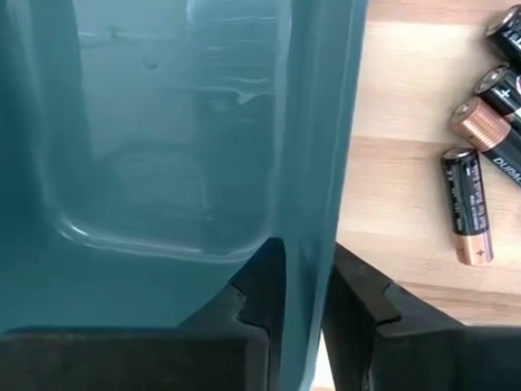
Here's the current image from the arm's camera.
Gripper fingertips to the dark Duracell battery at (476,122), straight line: more than 4 centimeters? (Y/N)
Y
Which is it in the photo: is the darker blue-teal bin at (127,115) to the left or to the right of the dark Duracell battery?
Left
